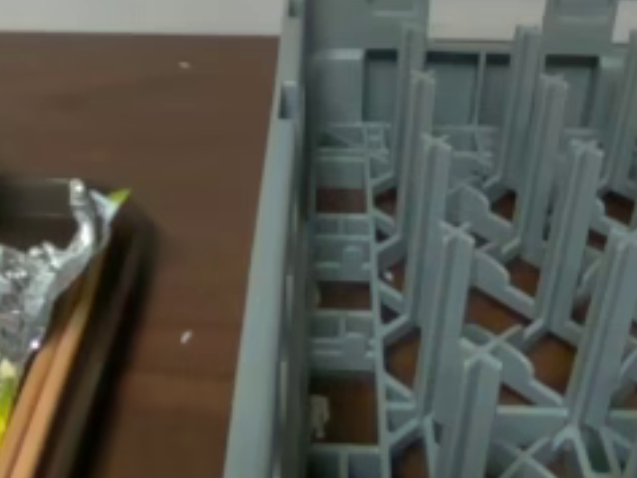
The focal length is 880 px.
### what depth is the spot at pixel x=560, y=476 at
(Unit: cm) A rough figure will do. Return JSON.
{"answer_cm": 29}

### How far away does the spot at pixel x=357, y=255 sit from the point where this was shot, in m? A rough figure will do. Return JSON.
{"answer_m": 0.38}

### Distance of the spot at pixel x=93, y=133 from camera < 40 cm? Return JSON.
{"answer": false}

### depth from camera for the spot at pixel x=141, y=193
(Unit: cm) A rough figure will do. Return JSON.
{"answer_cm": 44}

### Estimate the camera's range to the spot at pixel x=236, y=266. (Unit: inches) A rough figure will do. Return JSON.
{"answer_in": 16}

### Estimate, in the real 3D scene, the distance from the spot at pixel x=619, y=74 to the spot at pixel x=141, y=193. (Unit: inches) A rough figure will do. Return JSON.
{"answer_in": 10}

